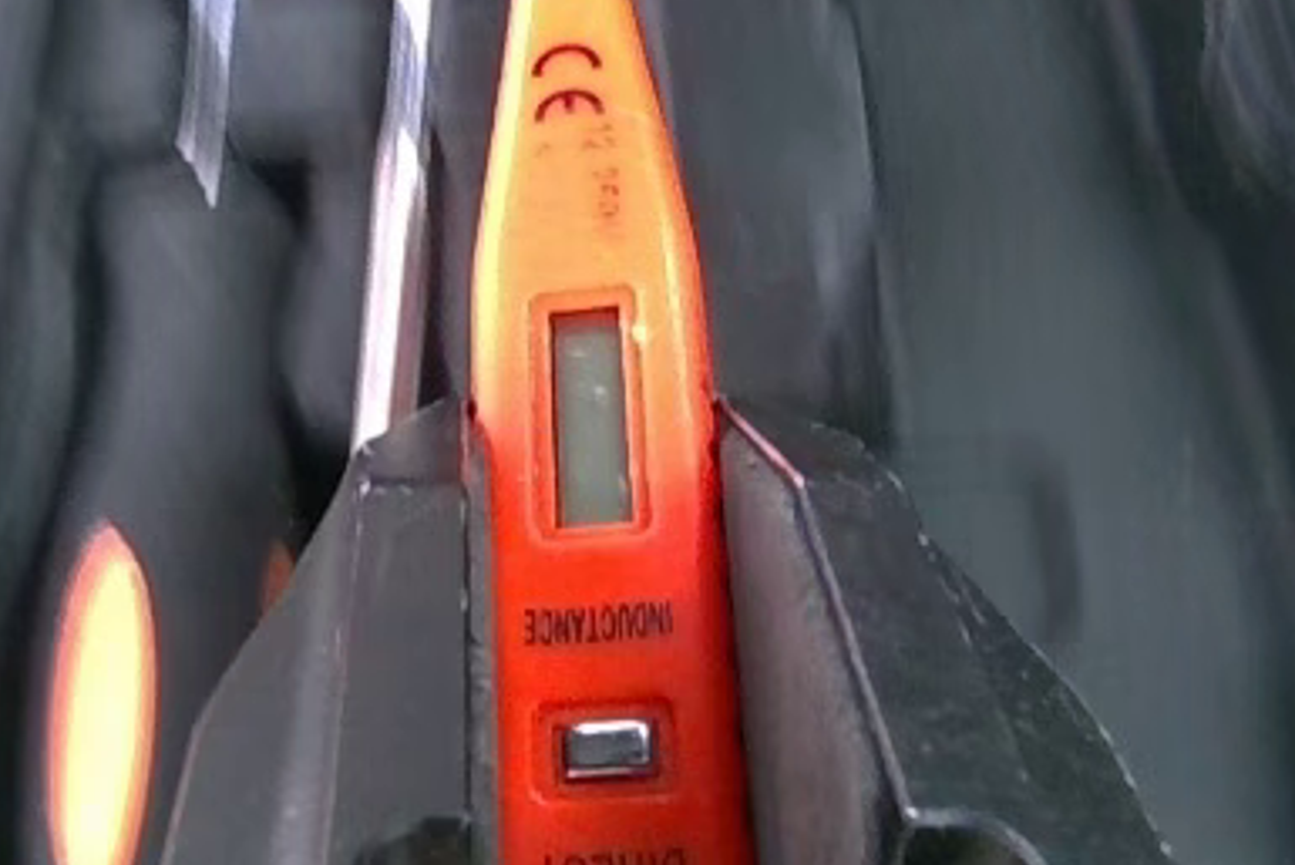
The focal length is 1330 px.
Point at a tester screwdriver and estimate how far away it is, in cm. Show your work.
Location: (590, 408)
Edge pixels: (477, 435), (712, 421)
Apparent size = √((712 − 477)² + (435 − 421)²) = 235 px
True size ≈ 1.6 cm
Distance from the camera = focal length × true size ÷ apparent size = 1330 × 1.6 ÷ 235 = 9.1 cm
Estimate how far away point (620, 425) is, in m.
0.089
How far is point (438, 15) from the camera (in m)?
0.131
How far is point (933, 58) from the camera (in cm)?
13.0
